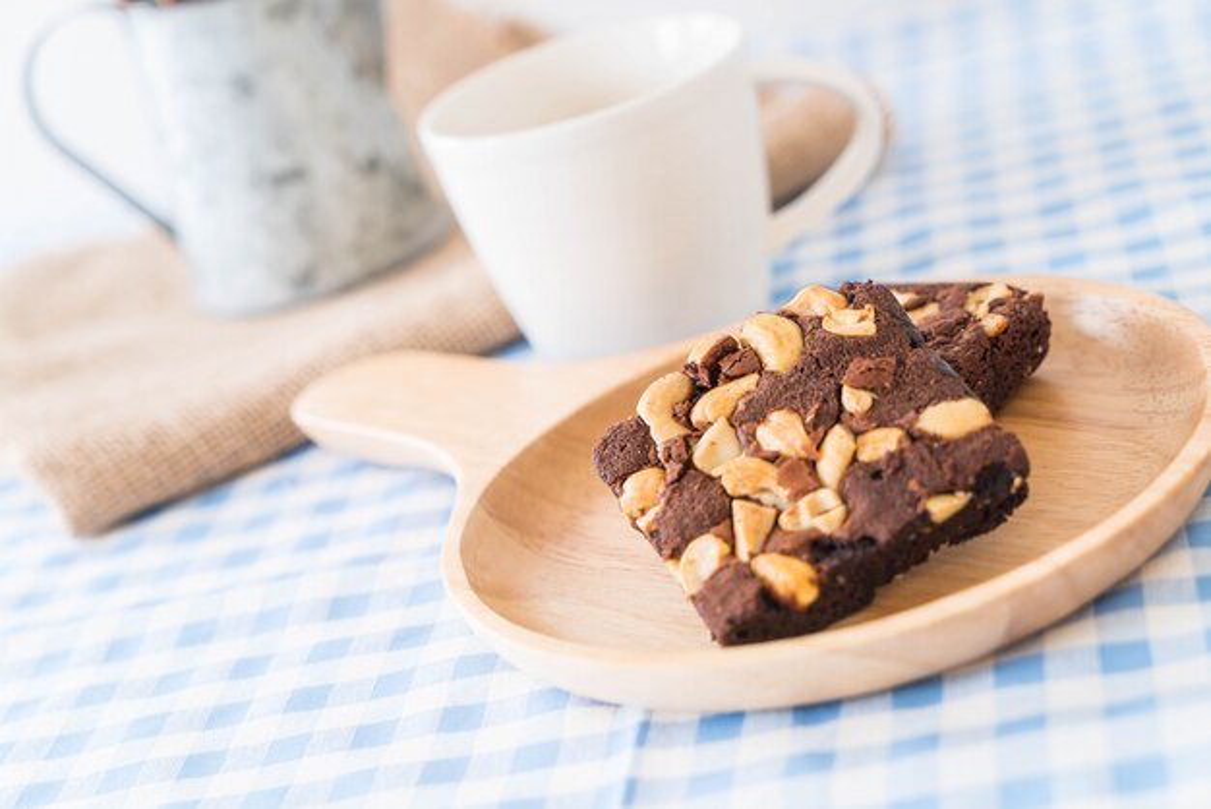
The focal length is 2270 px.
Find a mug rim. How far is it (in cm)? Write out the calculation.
Pixel: (554, 51)
Edges: (418, 124), (743, 31)
Apparent span = √((743 - 418)² + (124 - 31)²) = 338 px
Real span ≈ 8.5 cm
Depth = focal length × real span / apparent span = 2270 × 8.5 / 338 = 57.1 cm
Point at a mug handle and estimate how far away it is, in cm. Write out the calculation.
Pixel: (844, 161)
Edges: (784, 246), (840, 68)
Apparent span = √((840 - 784)² + (246 - 68)²) = 187 px
Real span ≈ 4.7 cm
Depth = focal length × real span / apparent span = 2270 × 4.7 / 187 = 57.1 cm
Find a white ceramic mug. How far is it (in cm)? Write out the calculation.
Pixel: (629, 179)
Edges: (451, 202), (881, 148)
Apparent span = √((881 - 451)² + (202 - 148)²) = 433 px
Real span ≈ 10.5 cm
Depth = focal length × real span / apparent span = 2270 × 10.5 / 433 = 55.0 cm
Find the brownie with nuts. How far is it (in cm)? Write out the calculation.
Pixel: (807, 461)
Edges: (625, 515), (989, 411)
Apparent span = √((989 - 625)² + (515 - 411)²) = 379 px
Real span ≈ 7.3 cm
Depth = focal length × real span / apparent span = 2270 × 7.3 / 379 = 43.7 cm
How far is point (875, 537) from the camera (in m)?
0.42
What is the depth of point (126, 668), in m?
0.51
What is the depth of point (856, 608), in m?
0.43
